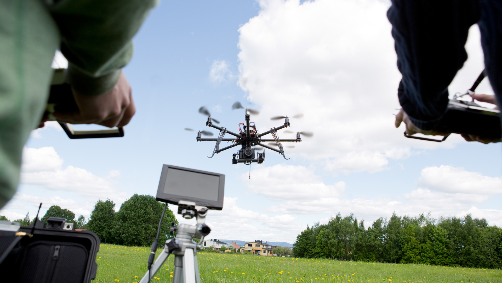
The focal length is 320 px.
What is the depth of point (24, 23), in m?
0.51
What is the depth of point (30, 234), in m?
0.74
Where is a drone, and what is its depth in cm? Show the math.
Position in the image: (247, 137)
Opposite edges: (185, 129), (311, 136)
Apparent span = √((311 - 185)² + (136 - 129)²) = 126 px
Actual span ≈ 107.3 cm
Depth = focal length × actual span / apparent span = 320 × 107.3 / 126 = 272.5 cm
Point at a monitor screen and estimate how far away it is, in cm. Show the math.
Position in the image: (191, 186)
Opposite edges: (159, 181), (223, 191)
Apparent span = √((223 - 159)² + (191 - 181)²) = 65 px
Actual span ≈ 17.6 cm
Depth = focal length × actual span / apparent span = 320 × 17.6 / 65 = 86.6 cm
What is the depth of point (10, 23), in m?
0.50
